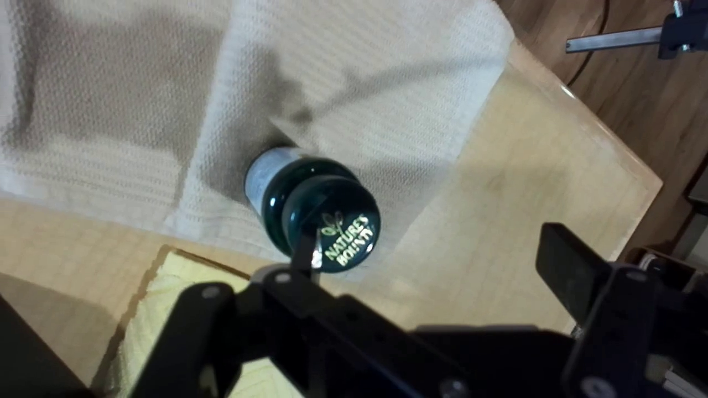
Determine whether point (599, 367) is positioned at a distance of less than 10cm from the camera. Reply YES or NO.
YES
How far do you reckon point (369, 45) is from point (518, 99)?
13.4cm
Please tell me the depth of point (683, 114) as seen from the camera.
158.8cm
